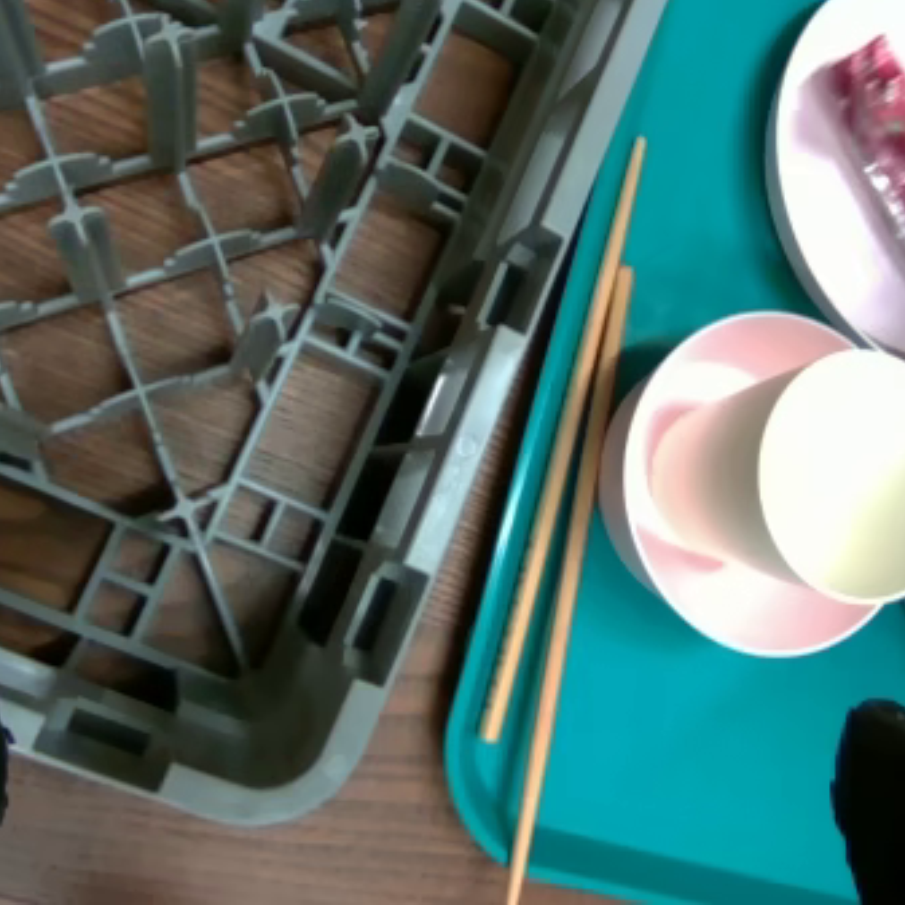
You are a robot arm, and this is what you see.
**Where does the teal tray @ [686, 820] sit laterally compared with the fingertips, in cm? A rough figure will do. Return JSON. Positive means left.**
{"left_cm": -10}

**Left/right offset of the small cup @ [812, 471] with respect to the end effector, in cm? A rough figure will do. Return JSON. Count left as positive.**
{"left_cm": -12}

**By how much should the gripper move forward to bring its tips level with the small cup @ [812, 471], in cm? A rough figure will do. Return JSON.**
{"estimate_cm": 16}

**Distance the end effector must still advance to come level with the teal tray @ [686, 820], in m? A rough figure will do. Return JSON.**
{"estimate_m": 0.16}

